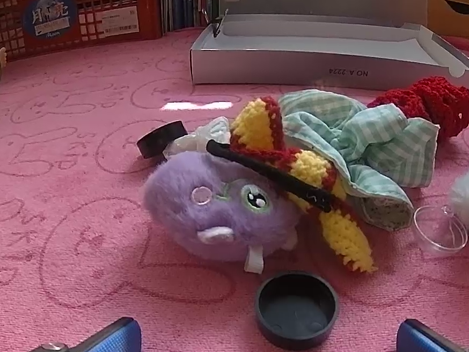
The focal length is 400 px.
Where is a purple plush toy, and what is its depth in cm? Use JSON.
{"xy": [217, 218], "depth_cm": 16.4}
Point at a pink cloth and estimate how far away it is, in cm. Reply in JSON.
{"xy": [2, 225], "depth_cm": 20.7}
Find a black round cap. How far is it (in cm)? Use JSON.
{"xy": [296, 309], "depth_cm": 16.4}
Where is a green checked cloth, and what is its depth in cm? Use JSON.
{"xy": [372, 148], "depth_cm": 20.0}
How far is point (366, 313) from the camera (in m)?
0.17
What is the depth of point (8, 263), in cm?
18.4
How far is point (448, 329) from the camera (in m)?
0.16
